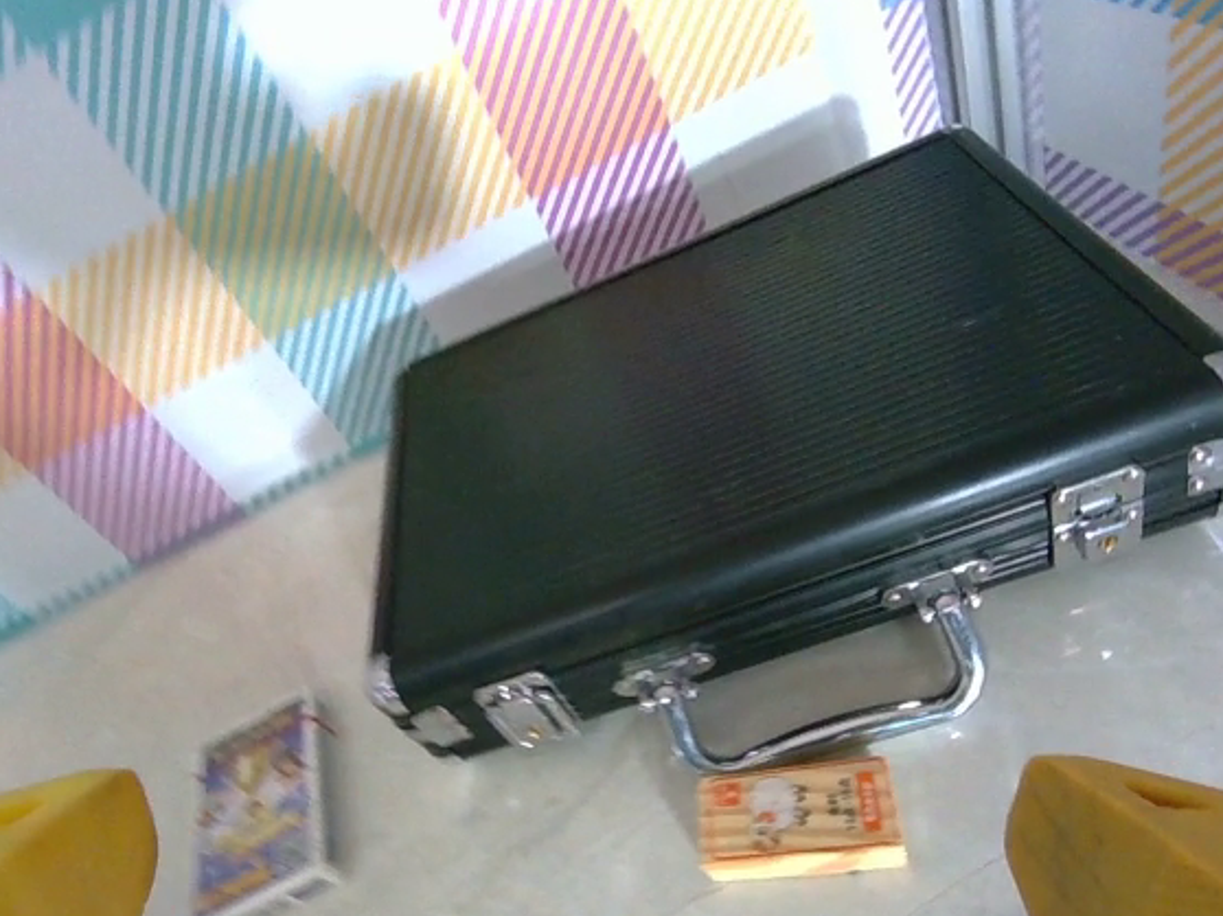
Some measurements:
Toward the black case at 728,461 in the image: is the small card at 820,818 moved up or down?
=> up
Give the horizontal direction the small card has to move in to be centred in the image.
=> left
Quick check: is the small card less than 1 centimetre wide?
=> no
